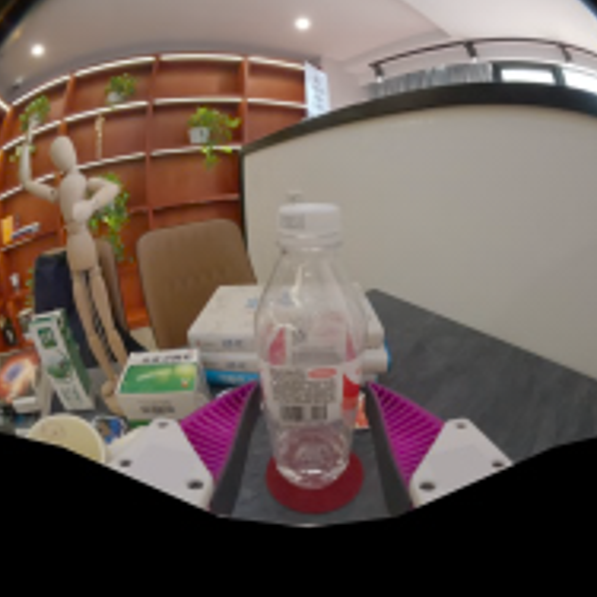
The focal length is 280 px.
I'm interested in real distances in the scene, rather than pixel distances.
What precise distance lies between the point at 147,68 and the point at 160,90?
0.955ft

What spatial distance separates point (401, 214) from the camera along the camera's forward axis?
50.5 cm

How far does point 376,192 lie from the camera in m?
0.547

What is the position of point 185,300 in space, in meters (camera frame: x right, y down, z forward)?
(-0.372, 0.010, 0.867)

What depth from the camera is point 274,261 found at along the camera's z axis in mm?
1034

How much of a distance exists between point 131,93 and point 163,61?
0.395 meters

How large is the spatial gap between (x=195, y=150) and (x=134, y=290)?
4.091 feet

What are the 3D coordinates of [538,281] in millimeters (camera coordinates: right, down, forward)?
(355, -16, 294)

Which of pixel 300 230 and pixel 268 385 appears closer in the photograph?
pixel 300 230

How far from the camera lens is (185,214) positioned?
2.093m

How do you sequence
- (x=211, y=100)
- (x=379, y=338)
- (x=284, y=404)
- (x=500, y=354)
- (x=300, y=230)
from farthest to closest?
1. (x=211, y=100)
2. (x=500, y=354)
3. (x=379, y=338)
4. (x=284, y=404)
5. (x=300, y=230)

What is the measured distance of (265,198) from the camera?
0.999 m

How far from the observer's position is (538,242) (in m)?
0.281

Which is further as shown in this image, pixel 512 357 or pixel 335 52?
pixel 335 52

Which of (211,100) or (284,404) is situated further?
(211,100)

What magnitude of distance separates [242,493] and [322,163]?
2.380 ft

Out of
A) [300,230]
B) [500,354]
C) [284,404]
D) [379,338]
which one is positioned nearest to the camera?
[300,230]

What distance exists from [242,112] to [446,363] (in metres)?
2.320

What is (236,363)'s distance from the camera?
12.58 inches

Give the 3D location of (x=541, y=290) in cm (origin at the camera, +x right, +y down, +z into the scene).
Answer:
(36.1, -0.2, 29.2)

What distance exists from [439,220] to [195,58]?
2395mm

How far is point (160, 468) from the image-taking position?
73mm

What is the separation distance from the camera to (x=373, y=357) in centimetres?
30.8
